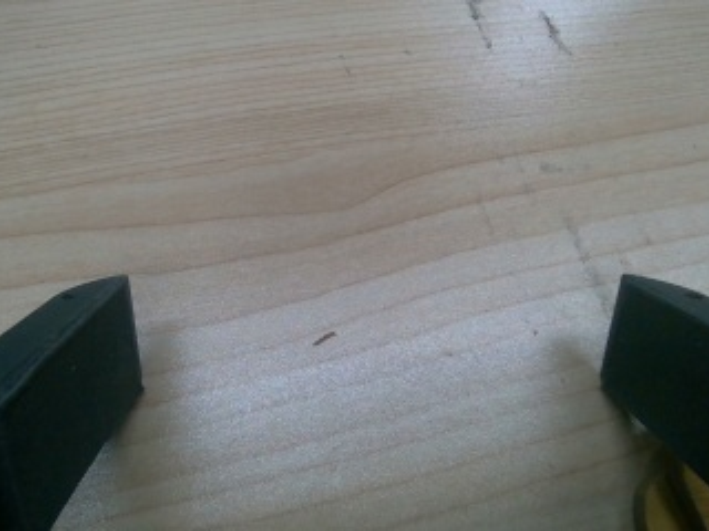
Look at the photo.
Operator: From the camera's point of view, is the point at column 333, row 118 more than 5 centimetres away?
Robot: Yes.
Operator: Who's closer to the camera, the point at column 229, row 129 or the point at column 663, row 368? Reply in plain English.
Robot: The point at column 663, row 368, by the look of it.
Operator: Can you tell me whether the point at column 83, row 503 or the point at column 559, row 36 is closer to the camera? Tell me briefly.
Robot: Closer: the point at column 83, row 503
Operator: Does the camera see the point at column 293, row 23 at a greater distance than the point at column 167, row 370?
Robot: Yes.
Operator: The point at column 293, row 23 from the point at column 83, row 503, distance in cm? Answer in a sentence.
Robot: It's about 13.6 centimetres.
